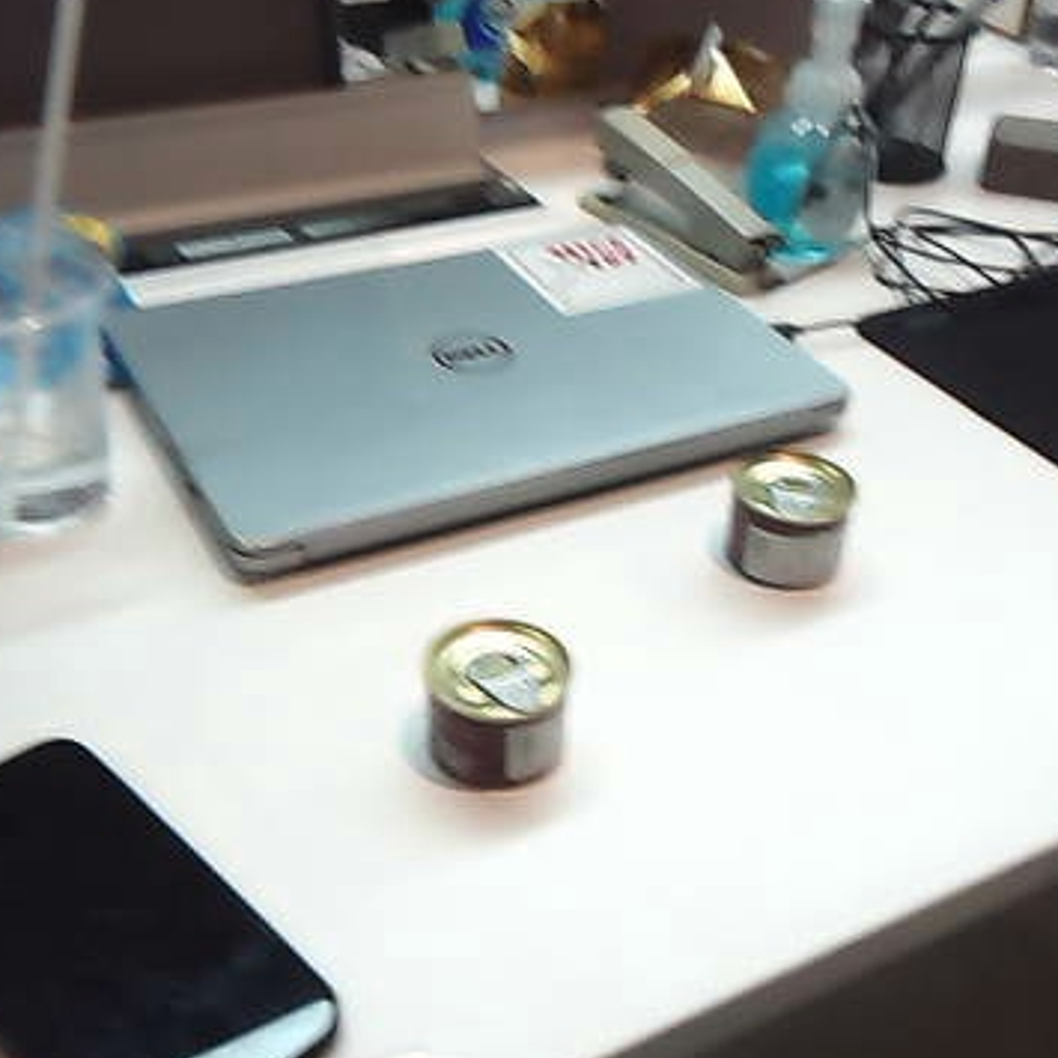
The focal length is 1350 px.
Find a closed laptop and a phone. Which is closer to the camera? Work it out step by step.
Closed laptop: at (469, 391), depth ≈ 66.5 cm
Phone: at (96, 949), depth ≈ 41.9 cm
Comparison: 41.9 < 66.5
Closer to the camera: phone
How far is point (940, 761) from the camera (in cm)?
51.6
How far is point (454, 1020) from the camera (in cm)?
41.8
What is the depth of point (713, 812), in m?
0.489
